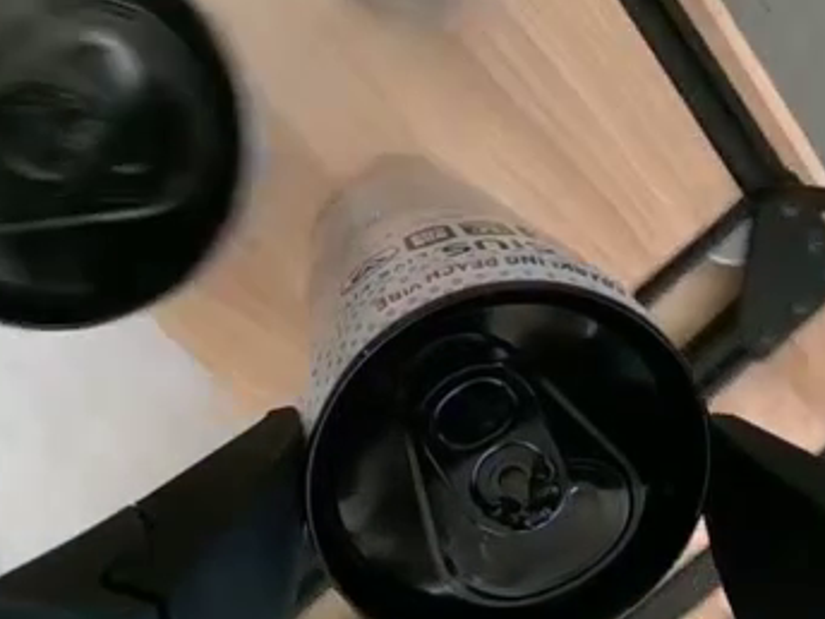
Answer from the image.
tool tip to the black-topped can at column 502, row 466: 1.5 centimetres
